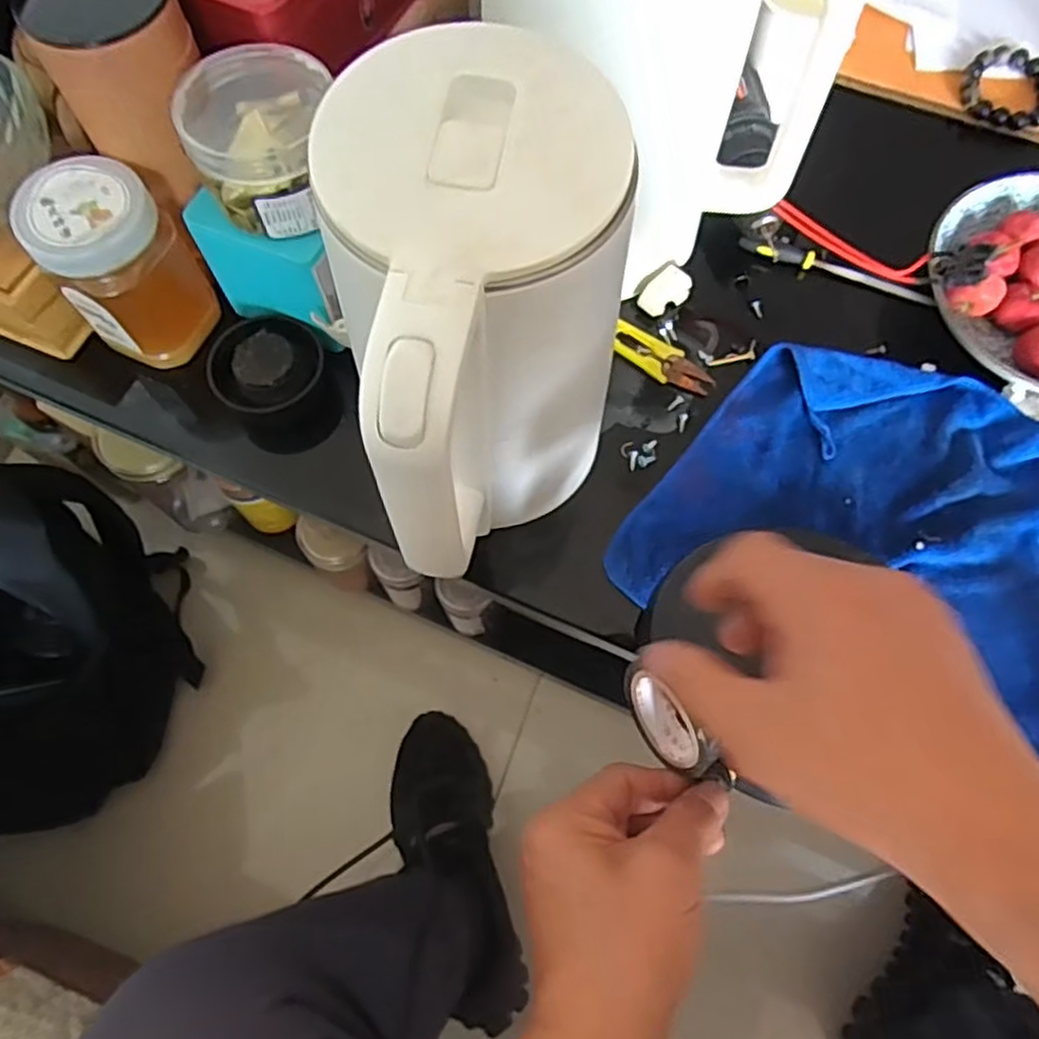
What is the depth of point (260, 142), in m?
0.368
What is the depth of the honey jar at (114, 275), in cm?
44.4
